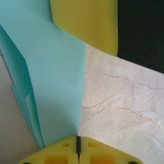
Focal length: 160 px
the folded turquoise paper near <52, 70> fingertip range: 48 mm
